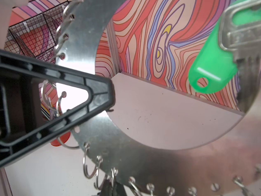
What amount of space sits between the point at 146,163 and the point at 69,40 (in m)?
0.08

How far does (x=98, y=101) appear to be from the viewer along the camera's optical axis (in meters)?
0.08

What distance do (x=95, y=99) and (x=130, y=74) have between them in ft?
2.54

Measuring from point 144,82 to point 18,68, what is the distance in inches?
27.49

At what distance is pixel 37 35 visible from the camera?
48.9 centimetres

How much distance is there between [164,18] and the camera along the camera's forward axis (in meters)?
0.58

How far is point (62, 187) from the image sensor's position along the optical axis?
0.41 metres

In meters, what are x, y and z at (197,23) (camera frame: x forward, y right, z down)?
(0.527, 0.219, -0.233)

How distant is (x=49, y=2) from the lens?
0.49 m

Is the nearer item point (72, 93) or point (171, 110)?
point (72, 93)

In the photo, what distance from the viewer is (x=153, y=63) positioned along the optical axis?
2.352 feet

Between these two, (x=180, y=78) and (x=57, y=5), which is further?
(x=180, y=78)

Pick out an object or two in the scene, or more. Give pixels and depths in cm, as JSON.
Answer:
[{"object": "green-tagged key", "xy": [255, 30], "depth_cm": 7.5}]

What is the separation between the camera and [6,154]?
0.218 ft

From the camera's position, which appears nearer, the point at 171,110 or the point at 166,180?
the point at 166,180

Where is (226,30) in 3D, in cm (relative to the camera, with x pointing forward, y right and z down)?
(7.8, 4.6, -3.0)

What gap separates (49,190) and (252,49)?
54.7cm

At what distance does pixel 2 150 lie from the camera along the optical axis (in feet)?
0.21
